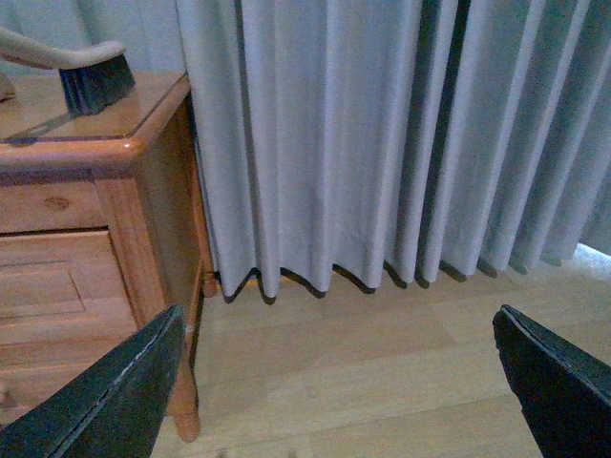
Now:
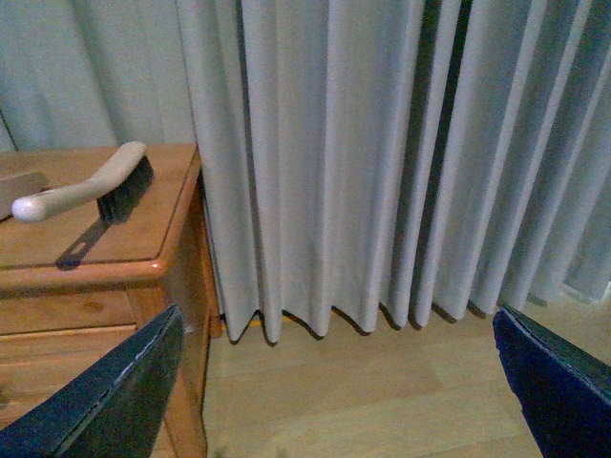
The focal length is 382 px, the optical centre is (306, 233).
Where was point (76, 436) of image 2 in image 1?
on the gripper
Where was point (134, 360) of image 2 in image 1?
on the gripper
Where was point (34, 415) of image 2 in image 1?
on the gripper
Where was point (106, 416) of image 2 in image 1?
on the gripper
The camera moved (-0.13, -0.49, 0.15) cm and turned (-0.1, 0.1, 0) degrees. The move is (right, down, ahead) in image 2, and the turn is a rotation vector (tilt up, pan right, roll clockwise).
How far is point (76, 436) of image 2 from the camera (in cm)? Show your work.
In image 1: it moves with the camera, so can't triangulate
Estimated depth ~ 6.2 cm
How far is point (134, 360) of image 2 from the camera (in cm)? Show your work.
In image 1: it moves with the camera, so can't triangulate
Estimated depth ~ 7.8 cm
